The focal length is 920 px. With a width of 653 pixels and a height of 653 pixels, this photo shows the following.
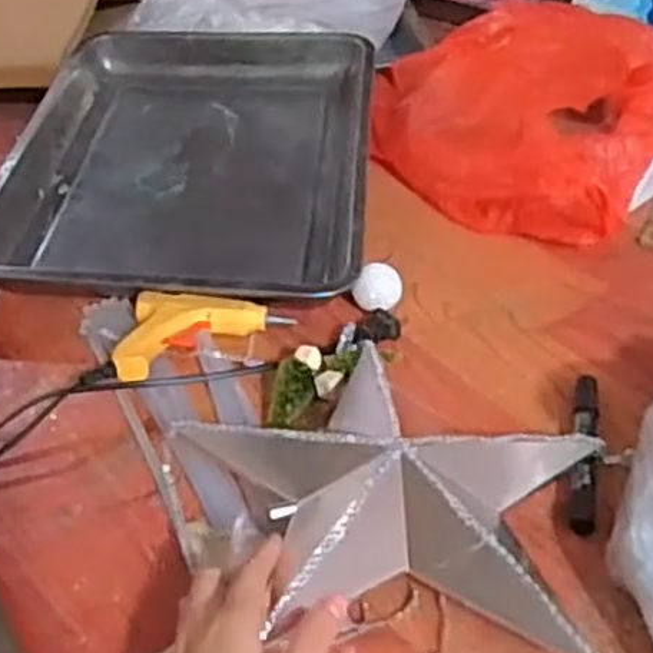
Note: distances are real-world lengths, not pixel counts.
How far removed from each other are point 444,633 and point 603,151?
497 millimetres

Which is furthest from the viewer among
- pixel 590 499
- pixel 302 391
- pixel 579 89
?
pixel 579 89

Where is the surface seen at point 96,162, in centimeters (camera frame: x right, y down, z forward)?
(-23.3, -16.6, 90.5)

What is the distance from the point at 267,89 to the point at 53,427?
52.4 centimetres

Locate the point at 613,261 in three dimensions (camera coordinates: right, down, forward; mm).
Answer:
(239, -57, 806)

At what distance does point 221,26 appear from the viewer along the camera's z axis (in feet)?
3.446

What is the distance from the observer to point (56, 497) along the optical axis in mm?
586

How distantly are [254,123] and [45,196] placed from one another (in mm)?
240

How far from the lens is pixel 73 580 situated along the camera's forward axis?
53.2cm

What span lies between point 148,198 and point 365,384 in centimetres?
34.6

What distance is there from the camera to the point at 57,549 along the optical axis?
55.0cm

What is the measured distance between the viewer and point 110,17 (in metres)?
1.064

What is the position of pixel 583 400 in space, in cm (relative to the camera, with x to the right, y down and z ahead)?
(17.2, 4.8, 65.9)

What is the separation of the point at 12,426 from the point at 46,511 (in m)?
0.083

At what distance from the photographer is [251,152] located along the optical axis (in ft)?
3.033

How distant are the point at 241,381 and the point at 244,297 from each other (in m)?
0.082

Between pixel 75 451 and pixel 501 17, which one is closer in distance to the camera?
pixel 75 451

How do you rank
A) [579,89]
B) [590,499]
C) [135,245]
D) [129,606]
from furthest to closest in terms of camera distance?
[579,89]
[135,245]
[590,499]
[129,606]

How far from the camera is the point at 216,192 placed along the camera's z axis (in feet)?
2.873

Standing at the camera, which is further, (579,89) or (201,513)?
(579,89)

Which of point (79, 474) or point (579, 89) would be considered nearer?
point (79, 474)

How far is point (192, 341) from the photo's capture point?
0.685 meters

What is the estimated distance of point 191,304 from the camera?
0.707 m
